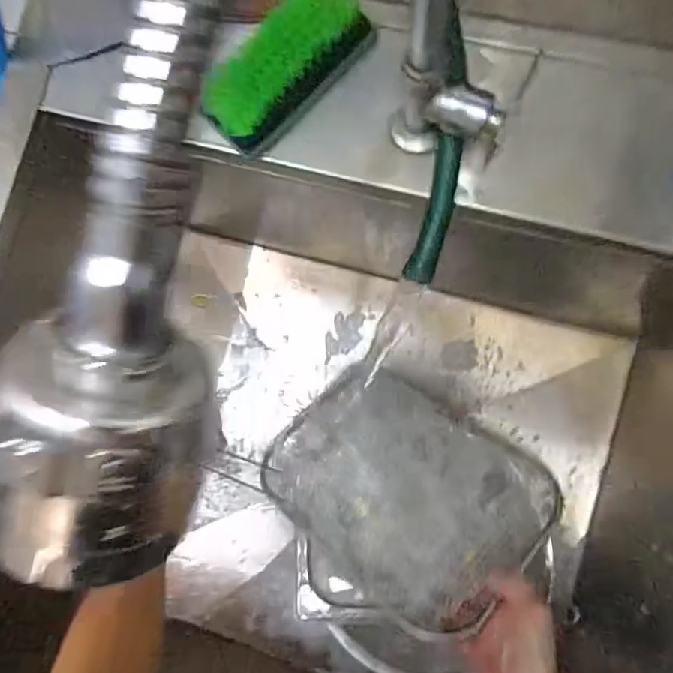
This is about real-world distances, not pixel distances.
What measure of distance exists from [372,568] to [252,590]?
0.845ft

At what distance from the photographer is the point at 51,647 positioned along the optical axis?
52.5 centimetres

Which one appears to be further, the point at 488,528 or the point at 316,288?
the point at 316,288

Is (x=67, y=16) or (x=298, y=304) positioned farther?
(x=298, y=304)

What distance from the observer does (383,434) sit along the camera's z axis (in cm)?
51.6

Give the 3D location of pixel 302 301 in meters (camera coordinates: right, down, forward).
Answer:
(-0.046, -0.046, 0.687)

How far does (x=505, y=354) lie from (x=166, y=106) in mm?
484

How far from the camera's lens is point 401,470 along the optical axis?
48.7 cm

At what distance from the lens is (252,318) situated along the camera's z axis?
69.3 cm

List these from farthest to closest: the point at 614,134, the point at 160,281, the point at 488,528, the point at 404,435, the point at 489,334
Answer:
the point at 489,334, the point at 404,435, the point at 488,528, the point at 614,134, the point at 160,281

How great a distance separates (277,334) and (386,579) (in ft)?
1.119

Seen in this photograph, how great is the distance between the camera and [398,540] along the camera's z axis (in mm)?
455

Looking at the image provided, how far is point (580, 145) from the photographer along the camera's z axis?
414 mm

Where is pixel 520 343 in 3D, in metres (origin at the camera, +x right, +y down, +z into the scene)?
(0.228, 0.009, 0.651)

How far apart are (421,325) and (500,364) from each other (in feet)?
0.362

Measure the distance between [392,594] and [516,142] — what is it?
1.323ft

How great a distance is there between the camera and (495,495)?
0.462 m

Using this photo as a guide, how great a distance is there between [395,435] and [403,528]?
0.091 metres

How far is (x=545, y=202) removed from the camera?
1.463 ft

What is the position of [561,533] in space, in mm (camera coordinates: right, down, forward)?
(271, 238, 628)

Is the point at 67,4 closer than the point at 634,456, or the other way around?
the point at 67,4

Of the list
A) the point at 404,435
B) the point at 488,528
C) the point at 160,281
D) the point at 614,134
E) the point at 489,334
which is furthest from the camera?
the point at 489,334

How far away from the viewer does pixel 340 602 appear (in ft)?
1.798
